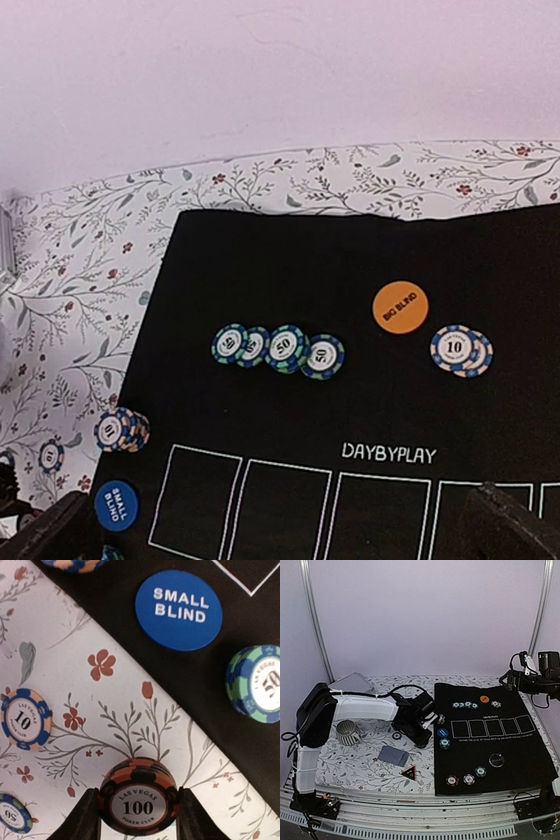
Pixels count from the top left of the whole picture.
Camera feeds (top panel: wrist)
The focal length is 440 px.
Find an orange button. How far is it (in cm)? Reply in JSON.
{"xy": [400, 305], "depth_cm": 36.7}
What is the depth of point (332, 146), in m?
0.501
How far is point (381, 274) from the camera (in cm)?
38.9
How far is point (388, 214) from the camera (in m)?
0.425
